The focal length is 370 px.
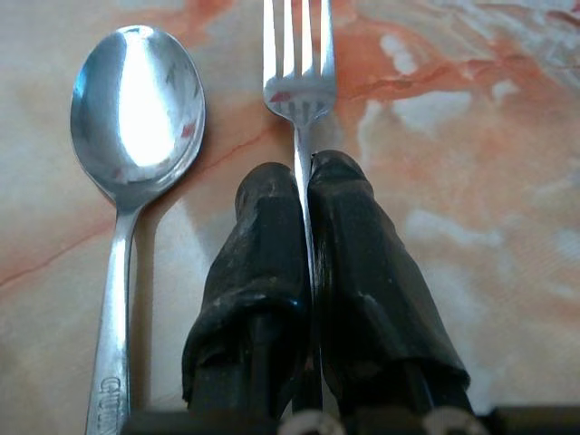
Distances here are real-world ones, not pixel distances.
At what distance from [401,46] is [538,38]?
75 mm

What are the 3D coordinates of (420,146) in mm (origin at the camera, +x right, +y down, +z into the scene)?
(49, -25, 136)

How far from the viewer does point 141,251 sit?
0.335 ft

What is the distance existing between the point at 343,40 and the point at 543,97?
0.292 ft

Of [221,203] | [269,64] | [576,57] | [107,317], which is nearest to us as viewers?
[107,317]

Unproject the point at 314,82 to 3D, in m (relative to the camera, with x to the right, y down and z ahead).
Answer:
(0.009, -0.049, 0.136)

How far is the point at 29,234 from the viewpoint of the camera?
0.340ft

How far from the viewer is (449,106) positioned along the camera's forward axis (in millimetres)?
147

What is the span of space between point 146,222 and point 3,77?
0.287 ft

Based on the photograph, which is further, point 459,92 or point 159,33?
point 459,92

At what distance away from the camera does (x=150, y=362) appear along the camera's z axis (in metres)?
0.087

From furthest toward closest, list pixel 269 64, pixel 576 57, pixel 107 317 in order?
pixel 576 57, pixel 269 64, pixel 107 317

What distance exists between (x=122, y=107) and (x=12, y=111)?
0.048 m

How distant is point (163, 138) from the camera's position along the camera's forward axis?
0.368 feet

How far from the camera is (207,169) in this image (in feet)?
0.384

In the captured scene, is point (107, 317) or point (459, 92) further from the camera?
point (459, 92)

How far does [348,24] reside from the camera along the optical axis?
161mm

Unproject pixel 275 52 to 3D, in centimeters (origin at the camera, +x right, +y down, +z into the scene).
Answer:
(-0.5, -6.1, 13.9)

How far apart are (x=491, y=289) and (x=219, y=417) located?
91mm

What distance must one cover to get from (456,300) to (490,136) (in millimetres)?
71

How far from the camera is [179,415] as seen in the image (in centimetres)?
5.1

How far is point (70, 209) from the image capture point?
0.354 feet
